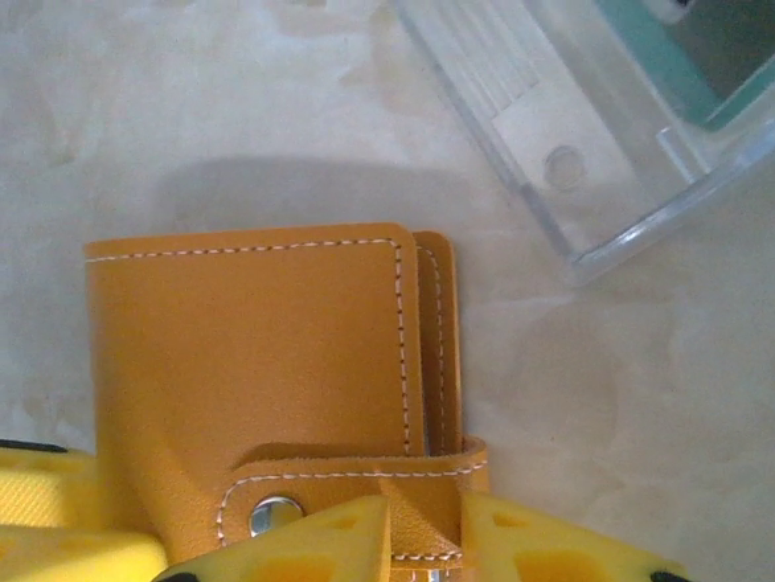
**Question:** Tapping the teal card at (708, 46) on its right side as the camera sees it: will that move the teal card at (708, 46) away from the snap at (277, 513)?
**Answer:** no

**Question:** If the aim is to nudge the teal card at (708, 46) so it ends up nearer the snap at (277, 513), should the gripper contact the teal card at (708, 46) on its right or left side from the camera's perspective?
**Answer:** right

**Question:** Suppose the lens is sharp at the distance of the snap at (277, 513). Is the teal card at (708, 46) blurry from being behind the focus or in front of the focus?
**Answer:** in front of the focus

